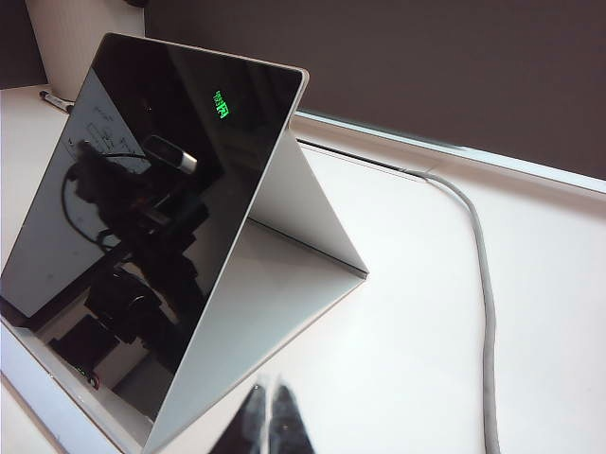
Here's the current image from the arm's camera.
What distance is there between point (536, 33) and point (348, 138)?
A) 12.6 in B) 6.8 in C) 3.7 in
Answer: A) 12.6 in
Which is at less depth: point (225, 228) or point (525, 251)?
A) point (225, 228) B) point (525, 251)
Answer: A) point (225, 228)
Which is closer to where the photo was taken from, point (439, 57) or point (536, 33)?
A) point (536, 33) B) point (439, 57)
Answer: A) point (536, 33)
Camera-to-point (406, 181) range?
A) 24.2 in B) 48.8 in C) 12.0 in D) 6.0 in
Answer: A) 24.2 in
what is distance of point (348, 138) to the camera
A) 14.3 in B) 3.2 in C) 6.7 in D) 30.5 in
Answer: D) 30.5 in
